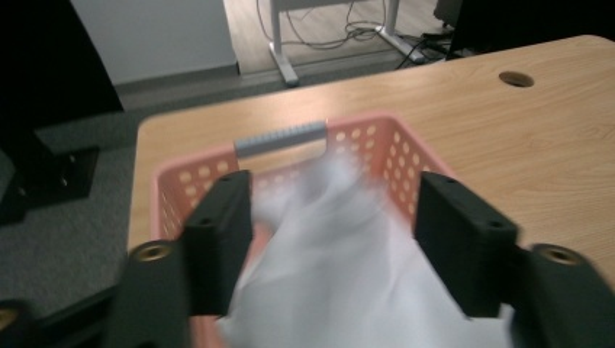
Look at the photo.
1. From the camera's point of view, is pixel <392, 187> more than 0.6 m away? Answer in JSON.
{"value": false}
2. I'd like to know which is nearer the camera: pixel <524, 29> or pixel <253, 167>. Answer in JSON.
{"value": "pixel <253, 167>"}
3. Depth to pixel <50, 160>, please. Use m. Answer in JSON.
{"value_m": 1.157}
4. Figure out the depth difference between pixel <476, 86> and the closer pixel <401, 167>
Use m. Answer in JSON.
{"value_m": 0.181}
